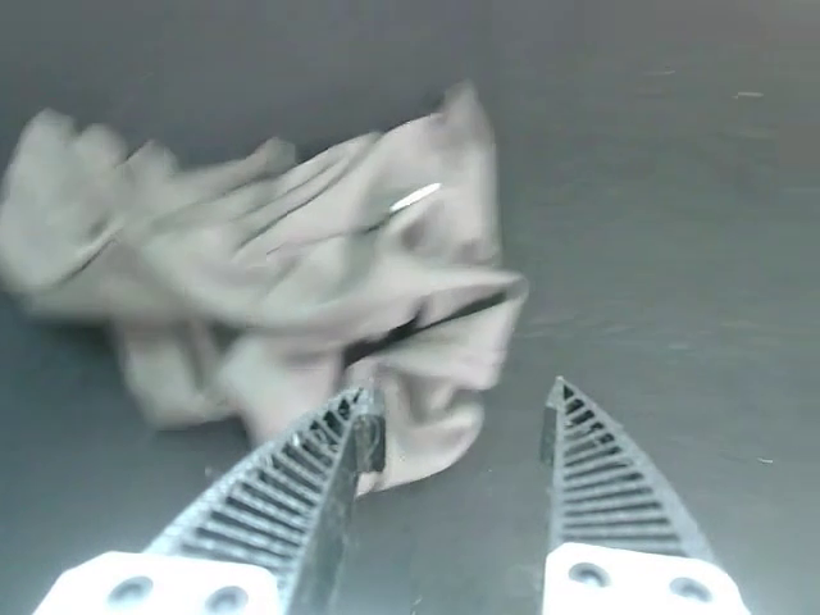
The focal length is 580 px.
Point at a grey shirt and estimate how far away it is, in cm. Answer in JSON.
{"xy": [296, 269], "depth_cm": 25.3}
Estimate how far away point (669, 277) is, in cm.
30.8
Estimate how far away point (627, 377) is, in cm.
29.1
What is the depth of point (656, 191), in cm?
32.2
